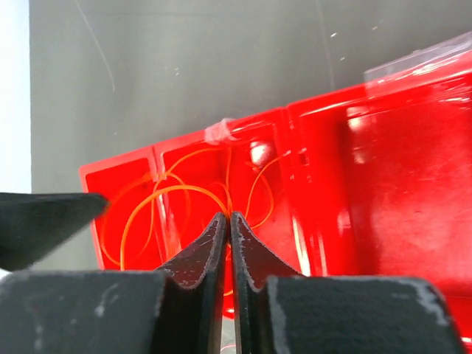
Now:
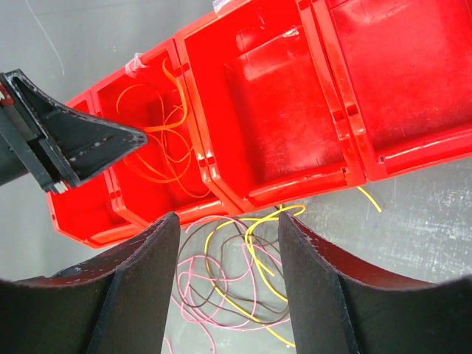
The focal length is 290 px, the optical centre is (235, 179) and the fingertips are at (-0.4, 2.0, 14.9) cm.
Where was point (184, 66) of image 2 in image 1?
[297, 157]
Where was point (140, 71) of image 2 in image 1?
[224, 140]
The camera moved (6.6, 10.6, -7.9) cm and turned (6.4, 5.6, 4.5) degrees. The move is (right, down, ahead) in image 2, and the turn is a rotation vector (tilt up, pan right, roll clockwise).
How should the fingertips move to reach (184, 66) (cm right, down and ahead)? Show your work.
Same point in image 1: (297, 157)
Lens distortion: small
With the camera's turn undone = (297, 157) rotated by (-6.4, -5.6, -4.5) degrees = (267, 186)
Parallax in y = 186 − 66 = 120 px
Pixels from centre = 186 − 179 = 7 px
Depth = (focal length × move down − pixels from centre × move ahead) ÷ parallax = (290 × 10.6 − 7 × (-7.9)) ÷ 120 = (3074 − (-55.3)) ÷ 120 = 3129.3 ÷ 120 = 26.1 cm
Right of the camera = (x − centre x) × depth ÷ focal length = (184 − 235) × 26.1 ÷ 290 = -4.6 cm
Down from the camera = (y − centre y) × depth ÷ focal length = (66 − 179) × 26.1 ÷ 290 = -10.2 cm
Offset = (right, down, depth) − fingertips = (-4.6, -10.2, 26.1) − (-0.4, 2.0, 14.9) = (-4.2, -12.2, 11.2) cm
Between the fingers? no
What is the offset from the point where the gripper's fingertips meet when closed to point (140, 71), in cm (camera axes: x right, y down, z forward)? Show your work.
Same point in image 1: (224, 140)
Lens distortion: small
With the camera's turn undone = (224, 140) rotated by (-6.4, -5.6, -4.5) degrees = (194, 175)
Parallax in y = 175 − 71 = 104 px
Pixels from centre = 175 − 179 = -4 px
Depth = (focal length × move down − pixels from centre × move ahead) ÷ parallax = (290 × 10.6 − (-4) × (-7.9)) ÷ 104 = (3074 − 31.6) ÷ 104 = 3042.4 ÷ 104 = 29.3 cm
Right of the camera = (x − centre x) × depth ÷ focal length = (140 − 235) × 29.3 ÷ 290 = -9.6 cm
Down from the camera = (y − centre y) × depth ÷ focal length = (71 − 179) × 29.3 ÷ 290 = -10.9 cm
Offset = (right, down, depth) − fingertips = (-9.6, -10.9, 29.3) − (-0.4, 2.0, 14.9) = (-9.2, -12.9, 14.4) cm
Between the fingers? no
